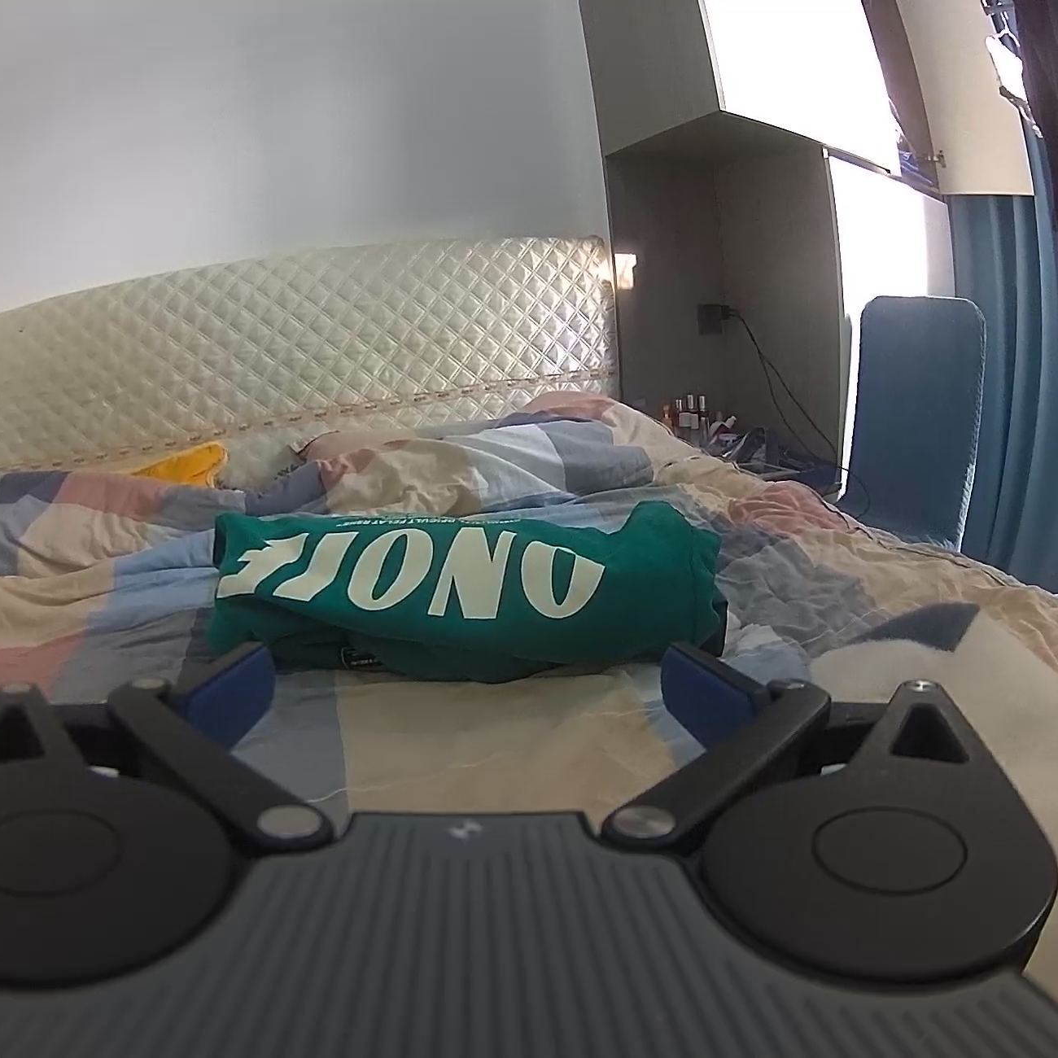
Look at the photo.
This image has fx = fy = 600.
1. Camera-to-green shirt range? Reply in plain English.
I'd say 44.3 centimeters.
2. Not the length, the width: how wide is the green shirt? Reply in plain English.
Best guess: 13.1 centimeters.
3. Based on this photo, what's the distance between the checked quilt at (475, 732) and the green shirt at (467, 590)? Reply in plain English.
roughly 10.9 centimeters
